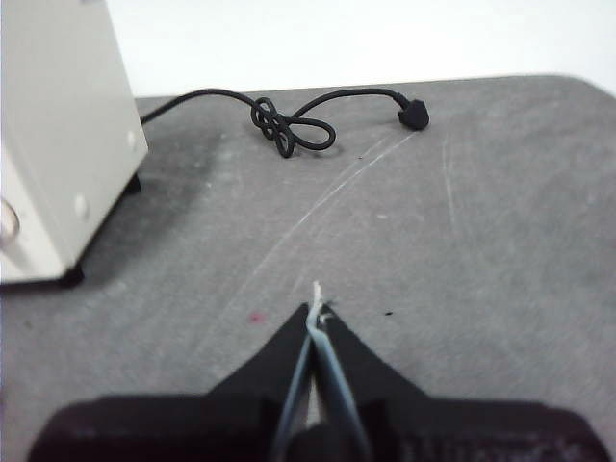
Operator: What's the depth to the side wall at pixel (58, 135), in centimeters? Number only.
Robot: 28.9
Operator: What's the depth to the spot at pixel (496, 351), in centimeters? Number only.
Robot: 25.2
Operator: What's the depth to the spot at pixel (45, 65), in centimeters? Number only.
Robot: 27.9
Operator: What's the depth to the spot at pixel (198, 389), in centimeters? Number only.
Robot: 24.4
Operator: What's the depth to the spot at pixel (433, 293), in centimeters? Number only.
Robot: 29.4
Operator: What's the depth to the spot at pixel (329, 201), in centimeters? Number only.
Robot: 40.4
